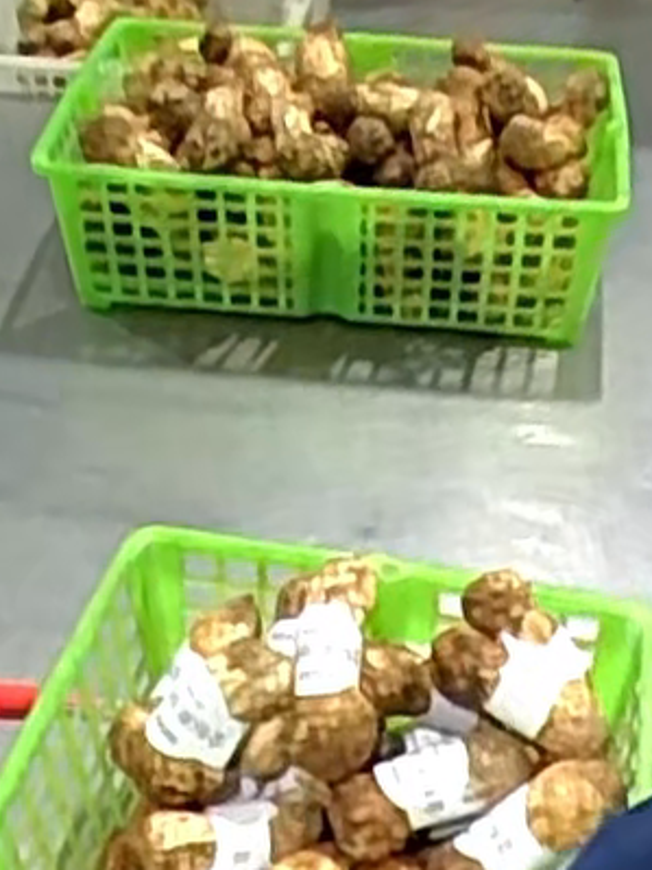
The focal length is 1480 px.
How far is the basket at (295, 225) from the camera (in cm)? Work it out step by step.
Opposite edges: (31, 153), (631, 202)
Real span: about 37.5 cm
Span in pixels = sqrt((631 - 31)^2 + (202 - 153)^2) = 602 px
Distance = focal length * real span / span in pixels = 1480 * 37.5 / 602 = 92.2 cm
